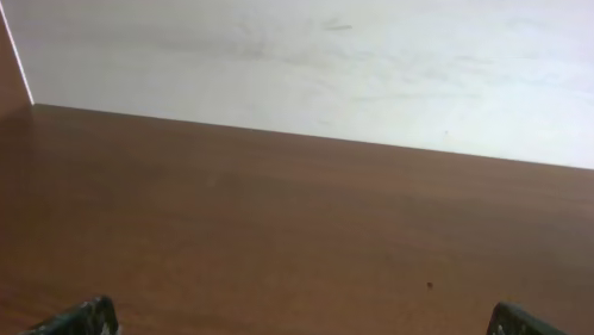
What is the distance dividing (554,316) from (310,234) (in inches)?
9.13

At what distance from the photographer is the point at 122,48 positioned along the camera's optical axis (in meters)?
0.625

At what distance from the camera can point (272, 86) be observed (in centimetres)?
61.1

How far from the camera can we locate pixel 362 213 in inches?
17.36

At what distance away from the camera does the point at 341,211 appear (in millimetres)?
444

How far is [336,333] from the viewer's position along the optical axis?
29.4 cm

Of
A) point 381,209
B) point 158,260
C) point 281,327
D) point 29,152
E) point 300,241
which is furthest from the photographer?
point 29,152

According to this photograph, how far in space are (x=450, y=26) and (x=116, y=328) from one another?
0.556 metres

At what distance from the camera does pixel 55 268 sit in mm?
342

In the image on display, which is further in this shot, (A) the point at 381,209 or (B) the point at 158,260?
(A) the point at 381,209

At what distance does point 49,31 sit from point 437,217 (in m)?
0.651

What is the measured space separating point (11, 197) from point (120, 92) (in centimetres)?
27.6

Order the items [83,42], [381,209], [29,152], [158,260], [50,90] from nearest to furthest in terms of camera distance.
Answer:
1. [158,260]
2. [381,209]
3. [29,152]
4. [83,42]
5. [50,90]

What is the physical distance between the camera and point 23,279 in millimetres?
328

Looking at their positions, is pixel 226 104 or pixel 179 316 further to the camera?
pixel 226 104

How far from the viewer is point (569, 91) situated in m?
0.538

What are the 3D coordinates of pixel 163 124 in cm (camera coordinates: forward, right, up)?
(64.4, -21.8, 7.0)

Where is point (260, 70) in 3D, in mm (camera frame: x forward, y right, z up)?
(603, -56, 148)

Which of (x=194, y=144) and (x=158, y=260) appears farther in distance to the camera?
(x=194, y=144)

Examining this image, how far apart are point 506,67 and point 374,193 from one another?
0.888 feet

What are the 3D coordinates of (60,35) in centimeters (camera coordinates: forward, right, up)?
(63.3, -37.7, 21.0)

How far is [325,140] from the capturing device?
2.032 feet

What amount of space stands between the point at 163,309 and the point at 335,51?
0.419 meters
